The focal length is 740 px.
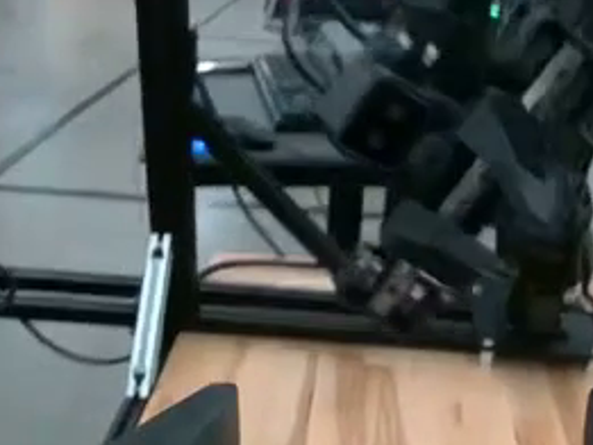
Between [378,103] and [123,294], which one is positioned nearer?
[378,103]

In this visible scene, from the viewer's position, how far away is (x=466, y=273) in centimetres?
37.0

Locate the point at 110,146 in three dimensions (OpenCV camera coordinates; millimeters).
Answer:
(-894, -360, 3699)

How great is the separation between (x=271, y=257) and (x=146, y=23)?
0.344 metres

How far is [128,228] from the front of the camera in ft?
9.437

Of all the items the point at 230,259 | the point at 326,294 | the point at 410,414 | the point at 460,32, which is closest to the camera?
the point at 460,32

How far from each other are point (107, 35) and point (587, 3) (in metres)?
5.141

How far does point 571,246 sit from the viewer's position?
0.670m

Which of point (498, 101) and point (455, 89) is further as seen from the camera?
point (455, 89)

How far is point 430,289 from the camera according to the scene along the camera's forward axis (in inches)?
15.89

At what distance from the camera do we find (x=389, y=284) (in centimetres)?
40.6

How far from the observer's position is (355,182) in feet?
3.620

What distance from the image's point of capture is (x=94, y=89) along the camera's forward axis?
454.8 cm

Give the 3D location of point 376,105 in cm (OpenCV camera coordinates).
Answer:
(4.3, -6.1, 39.3)

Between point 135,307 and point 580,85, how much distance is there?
50.7 cm

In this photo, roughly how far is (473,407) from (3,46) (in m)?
5.213

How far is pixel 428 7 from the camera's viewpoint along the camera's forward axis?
441mm

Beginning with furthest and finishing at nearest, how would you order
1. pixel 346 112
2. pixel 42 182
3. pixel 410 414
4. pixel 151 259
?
1. pixel 42 182
2. pixel 151 259
3. pixel 410 414
4. pixel 346 112

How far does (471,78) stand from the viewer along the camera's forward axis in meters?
0.447

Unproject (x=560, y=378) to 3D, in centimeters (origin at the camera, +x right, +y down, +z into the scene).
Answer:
(25.6, 15.1, 69.2)

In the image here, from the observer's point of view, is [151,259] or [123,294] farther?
[123,294]

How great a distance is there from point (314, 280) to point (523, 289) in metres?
0.242

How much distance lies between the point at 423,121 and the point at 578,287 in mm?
473
